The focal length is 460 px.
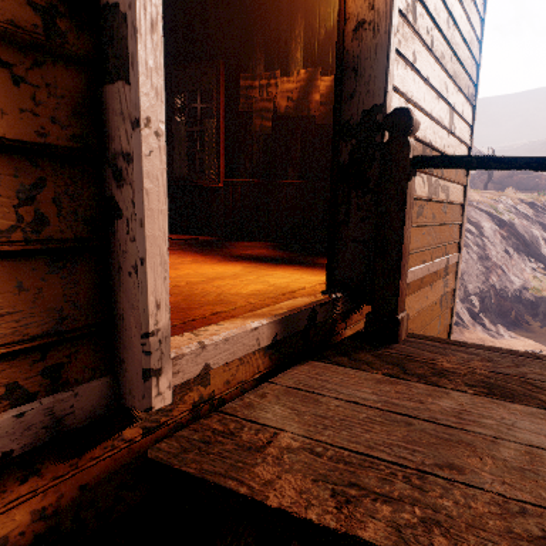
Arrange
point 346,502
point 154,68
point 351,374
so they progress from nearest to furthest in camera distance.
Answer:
point 346,502 → point 154,68 → point 351,374

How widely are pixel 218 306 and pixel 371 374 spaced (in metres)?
0.99

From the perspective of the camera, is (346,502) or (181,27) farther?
(181,27)

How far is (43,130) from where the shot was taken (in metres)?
1.08

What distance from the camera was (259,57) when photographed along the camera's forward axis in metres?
6.48

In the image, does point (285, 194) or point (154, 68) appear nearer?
point (154, 68)

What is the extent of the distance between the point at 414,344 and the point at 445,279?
282 centimetres

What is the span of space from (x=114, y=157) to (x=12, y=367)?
0.54 m

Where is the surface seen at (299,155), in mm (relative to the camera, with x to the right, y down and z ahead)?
(398, -1565, 6298)

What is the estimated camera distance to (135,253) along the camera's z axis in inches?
46.9

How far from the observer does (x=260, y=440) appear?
135 centimetres

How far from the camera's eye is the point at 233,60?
22.0 ft

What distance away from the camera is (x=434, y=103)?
3.64m

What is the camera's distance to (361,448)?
128cm

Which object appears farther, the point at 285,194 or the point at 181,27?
the point at 181,27

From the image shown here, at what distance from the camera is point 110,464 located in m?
1.31

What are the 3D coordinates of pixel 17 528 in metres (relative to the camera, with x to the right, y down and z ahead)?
(-0.58, 0.60, 1.11)

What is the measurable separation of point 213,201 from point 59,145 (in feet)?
20.0

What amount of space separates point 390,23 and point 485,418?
2017 mm

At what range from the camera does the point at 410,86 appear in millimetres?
3080

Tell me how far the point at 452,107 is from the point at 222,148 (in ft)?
12.0

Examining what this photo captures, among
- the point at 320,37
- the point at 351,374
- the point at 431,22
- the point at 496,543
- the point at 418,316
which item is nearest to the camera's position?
the point at 496,543

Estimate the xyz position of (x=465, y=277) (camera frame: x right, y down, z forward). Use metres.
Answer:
(9.85, 0.29, 22.04)
